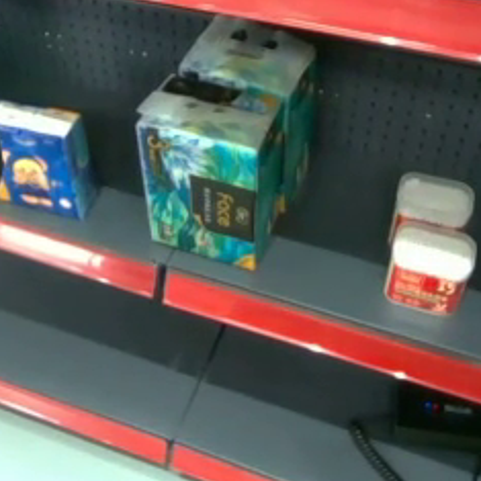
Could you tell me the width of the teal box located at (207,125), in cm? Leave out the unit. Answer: 14.7
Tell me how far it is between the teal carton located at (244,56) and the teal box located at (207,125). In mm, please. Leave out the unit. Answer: 125
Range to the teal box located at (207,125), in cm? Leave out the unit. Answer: 65.3
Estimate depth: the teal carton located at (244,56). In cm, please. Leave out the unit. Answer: 73.7
